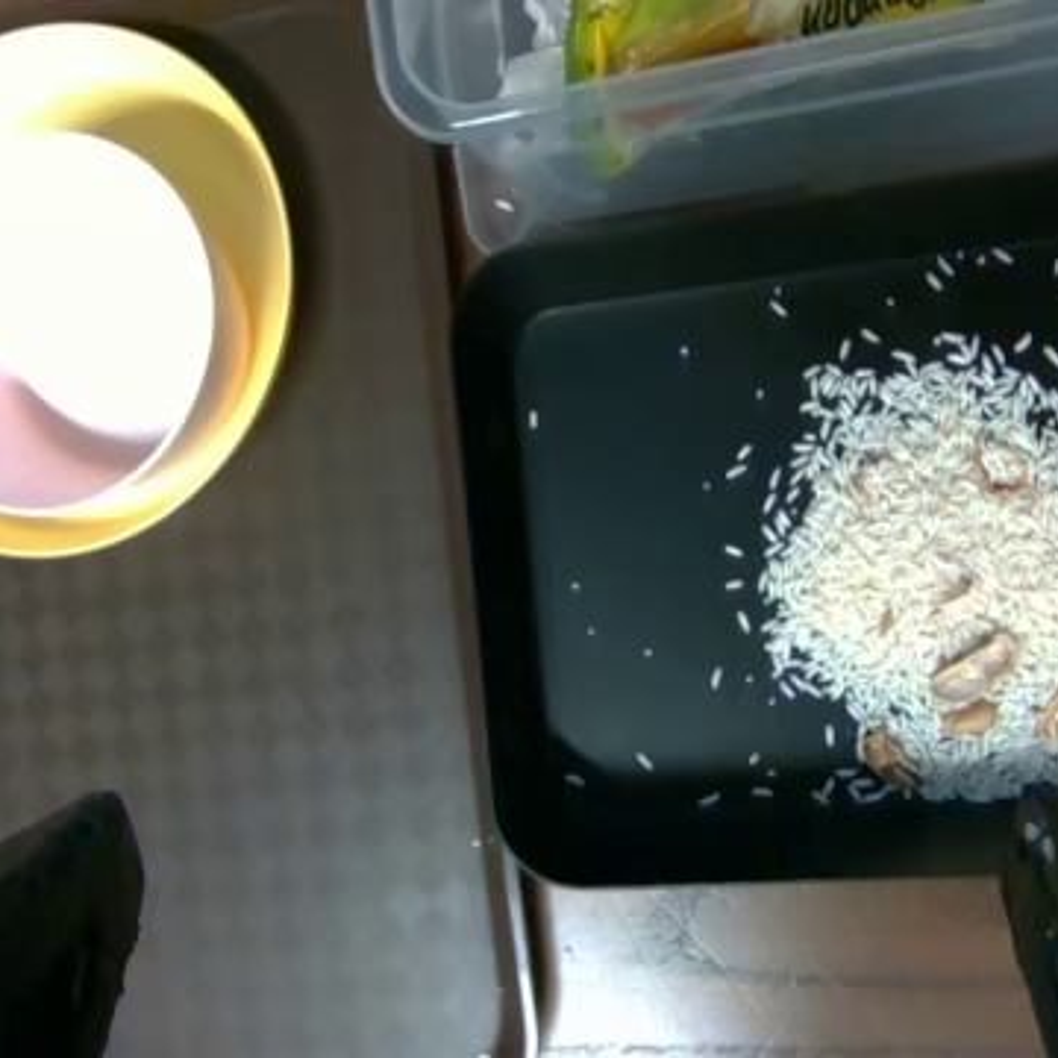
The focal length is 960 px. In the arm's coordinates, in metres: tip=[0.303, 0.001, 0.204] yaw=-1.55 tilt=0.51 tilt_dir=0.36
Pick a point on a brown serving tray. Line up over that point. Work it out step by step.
Brown serving tray: pixel (213, 671)
Going straight down, the gripper lands at: (679, 671)
Gap right in the image ≈ -0.161 m
Gap up in the image ≈ -0.005 m
Image right, in the arm's axes = (cos(yaw), sin(yaw)) = (cos(-1.55), sin(-1.55)) = (0.021, -1.000)
Image up, in the arm's axes = (-sin(yaw), cos(yaw)) = (1.000, 0.021)
Move = gap right × image right + gap up × image up = -0.161 × (0.021, -1.000) + (-0.005) × (1.000, 0.021) = (-0.008, 0.161) m
Goal = tip + move = (0.303, 0.001) + (-0.008, 0.161) = (0.295, 0.162) m
Length of the move = √((-0.008)² + 0.161²) = 0.161 m
Lined up to begin with (within 0.02 m)? 0.161 ≥ 0.02, so no
